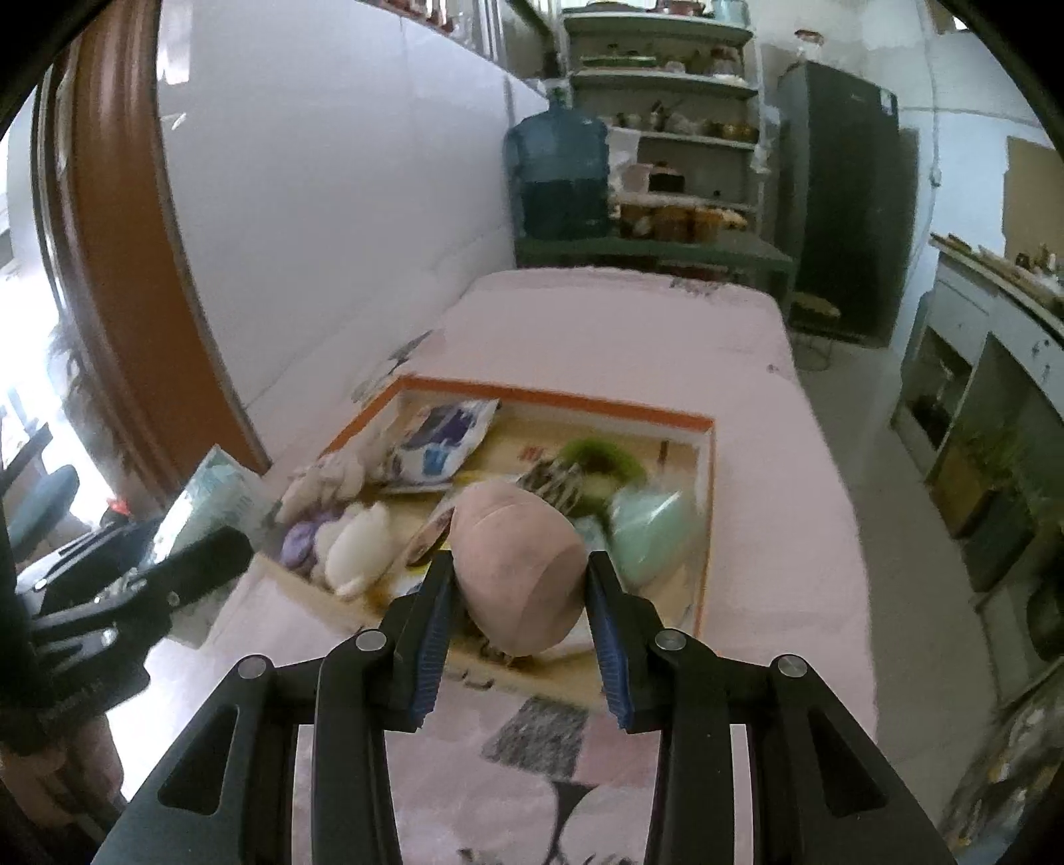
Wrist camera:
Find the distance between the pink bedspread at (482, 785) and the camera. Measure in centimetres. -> about 15.5 centimetres
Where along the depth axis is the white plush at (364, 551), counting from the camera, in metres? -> about 0.221 metres
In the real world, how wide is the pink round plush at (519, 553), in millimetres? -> about 34 millimetres
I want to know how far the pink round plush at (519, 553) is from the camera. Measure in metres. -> about 0.100 metres
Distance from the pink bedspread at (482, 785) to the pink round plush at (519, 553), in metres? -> about 0.151 metres
